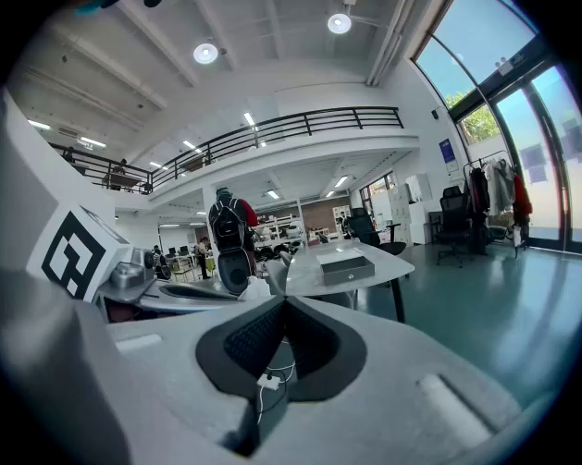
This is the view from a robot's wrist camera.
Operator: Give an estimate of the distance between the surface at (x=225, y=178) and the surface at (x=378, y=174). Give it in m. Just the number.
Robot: 5.12
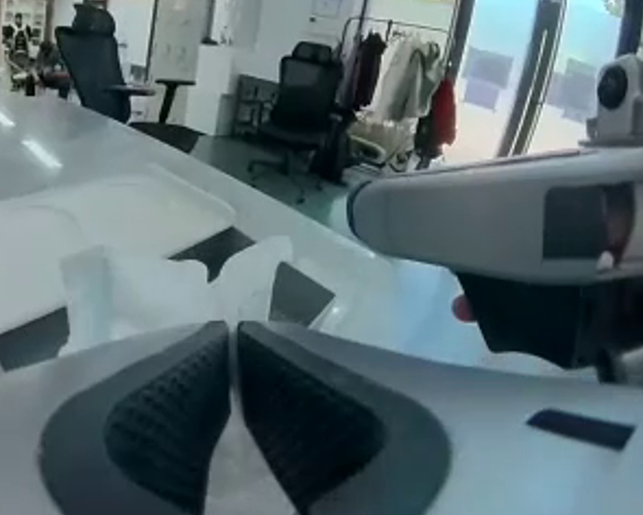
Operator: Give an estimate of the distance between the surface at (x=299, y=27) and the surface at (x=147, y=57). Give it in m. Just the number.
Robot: 2.64
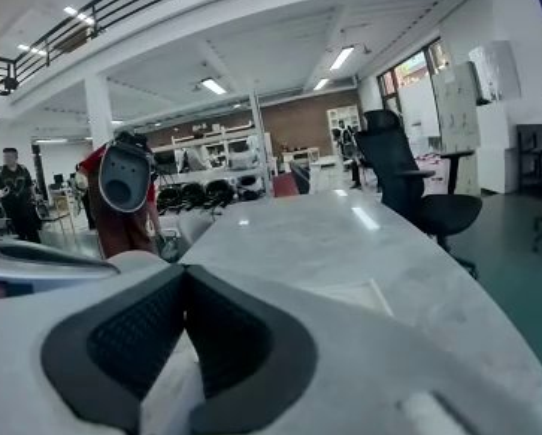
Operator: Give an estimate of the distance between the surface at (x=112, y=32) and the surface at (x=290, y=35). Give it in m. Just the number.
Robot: 2.64
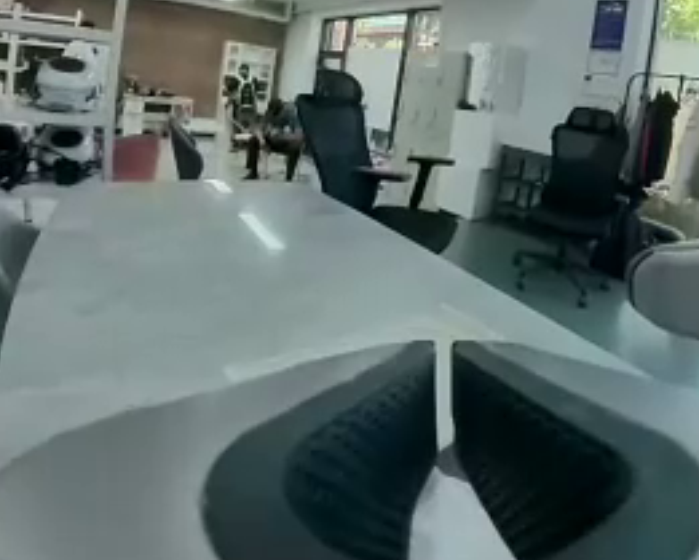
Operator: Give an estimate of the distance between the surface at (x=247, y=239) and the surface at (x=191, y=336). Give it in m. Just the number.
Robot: 0.32
